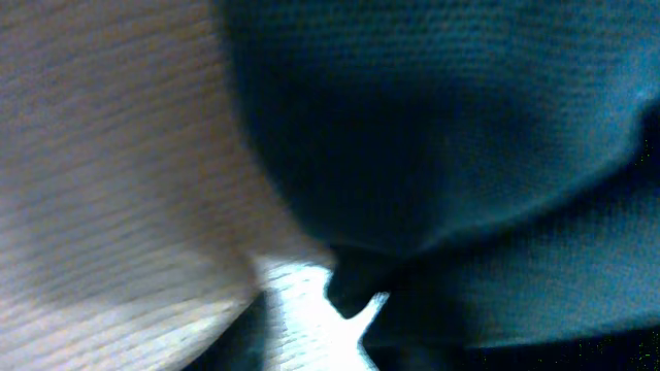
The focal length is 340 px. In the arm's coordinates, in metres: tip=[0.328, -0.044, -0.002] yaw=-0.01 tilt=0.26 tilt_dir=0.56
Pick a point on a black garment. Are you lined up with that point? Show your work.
Black garment: at (450, 117)
Going straight down, the gripper lands at: (323, 286)
Gap right in the picture ≈ 0.033 m
Gap up in the picture ≈ 0.051 m
Picture right, in the arm's axes = (cos(yaw), sin(yaw)) = (cos(-0.01), sin(-0.01)) = (1.000, -0.010)
Picture up, in the arm's axes = (-sin(yaw), cos(yaw)) = (0.010, 1.000)
Move = gap right * picture right + gap up * picture up = 0.033 * (1.000, -0.010) + 0.051 * (0.010, 1.000) = (0.034, 0.051) m
Target = tip + move = (0.328, -0.044) + (0.034, 0.051) = (0.362, 0.007) m
Length of the move = sqrt(0.034^2 + 0.051^2) = 0.061 m
Lined up (within 0.02 m)? 0.061 >= 0.02, so no
